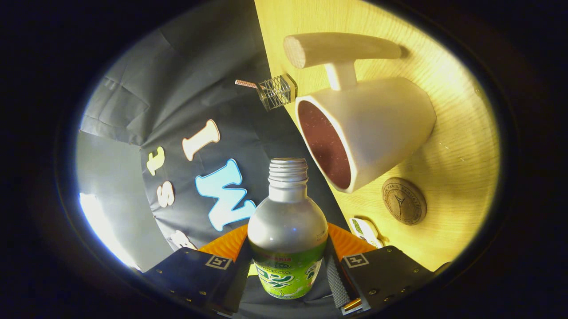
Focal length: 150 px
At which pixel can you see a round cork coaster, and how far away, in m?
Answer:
column 404, row 200, 0.137 metres
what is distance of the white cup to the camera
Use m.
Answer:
0.055 metres or so.
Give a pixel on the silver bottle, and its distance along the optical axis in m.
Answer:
column 287, row 230, 0.086 metres
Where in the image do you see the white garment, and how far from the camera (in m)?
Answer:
I can't spot any white garment.
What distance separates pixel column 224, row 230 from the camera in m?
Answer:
0.607 metres.
